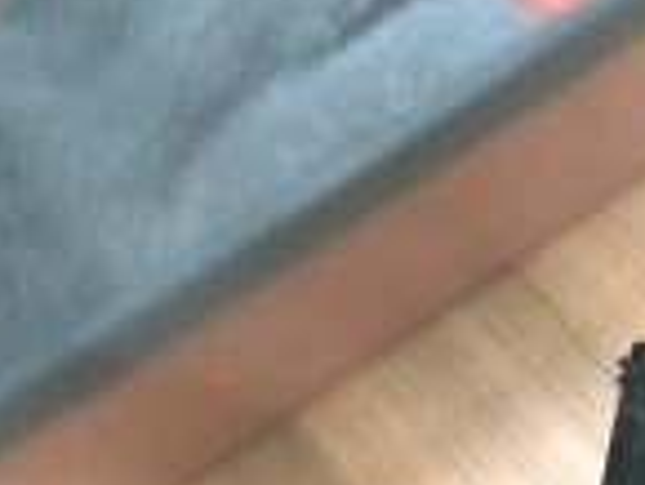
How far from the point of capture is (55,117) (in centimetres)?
20.5

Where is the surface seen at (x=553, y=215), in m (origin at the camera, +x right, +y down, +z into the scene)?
(0.052, -0.005, 0.237)

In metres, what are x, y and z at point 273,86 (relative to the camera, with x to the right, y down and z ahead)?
(-0.011, -0.033, 0.213)

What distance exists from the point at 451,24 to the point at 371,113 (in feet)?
0.093

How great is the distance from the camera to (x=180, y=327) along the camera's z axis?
15.3 centimetres

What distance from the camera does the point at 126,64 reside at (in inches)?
8.18

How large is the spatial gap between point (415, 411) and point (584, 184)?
63 mm

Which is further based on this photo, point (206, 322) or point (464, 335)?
point (464, 335)

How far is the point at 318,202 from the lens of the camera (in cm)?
15.7

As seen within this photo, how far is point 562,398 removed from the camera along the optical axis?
228 mm

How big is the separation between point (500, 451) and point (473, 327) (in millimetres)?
32

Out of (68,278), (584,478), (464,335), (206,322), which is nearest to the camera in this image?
(206,322)

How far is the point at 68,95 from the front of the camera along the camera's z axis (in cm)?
20.7

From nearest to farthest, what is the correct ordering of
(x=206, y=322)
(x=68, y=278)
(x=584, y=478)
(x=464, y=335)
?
1. (x=206, y=322)
2. (x=68, y=278)
3. (x=584, y=478)
4. (x=464, y=335)

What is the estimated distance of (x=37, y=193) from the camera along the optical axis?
0.195 meters

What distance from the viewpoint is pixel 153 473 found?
0.664ft

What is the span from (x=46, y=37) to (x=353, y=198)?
0.306 ft

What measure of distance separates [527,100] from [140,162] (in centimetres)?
7.6

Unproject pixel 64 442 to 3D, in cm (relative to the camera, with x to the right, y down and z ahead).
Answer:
(-4.6, 3.5, 16.4)

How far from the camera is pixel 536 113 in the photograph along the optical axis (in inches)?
7.48

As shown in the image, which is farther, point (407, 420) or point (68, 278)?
point (407, 420)

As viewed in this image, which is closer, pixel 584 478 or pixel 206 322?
pixel 206 322

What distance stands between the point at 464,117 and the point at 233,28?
0.064 metres
